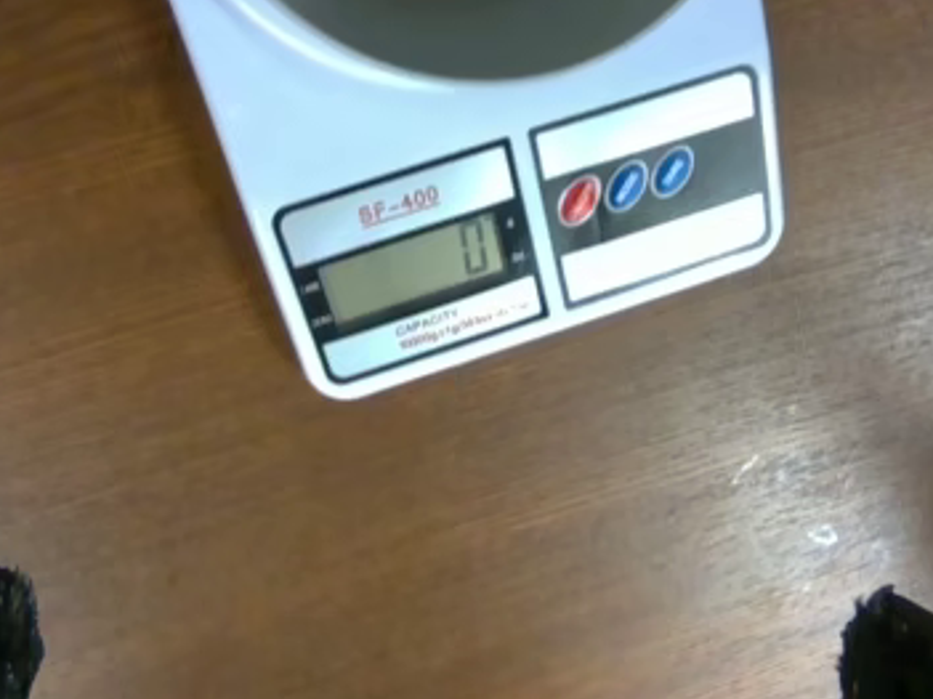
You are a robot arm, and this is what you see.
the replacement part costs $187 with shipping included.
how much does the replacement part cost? the replacement part costs $187.
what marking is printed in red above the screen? it says sf-400 in red, with a line under it.
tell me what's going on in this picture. a white digital scale sits near the top of the view, with its screen reading 0 and one red and two blue buttons beside it. the brown wood below it is mostly bare, with some shiny glare on the right. dark gripper tips poke in at the bottom corners.
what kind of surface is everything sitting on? a brown wooden surface
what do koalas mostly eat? koalas mostly eat eucalyptus leaves.
left or right to line up w/ the scale at pixel (243, 142)? To line up with the scale at pixel (243, 142), the gripper must shift left.
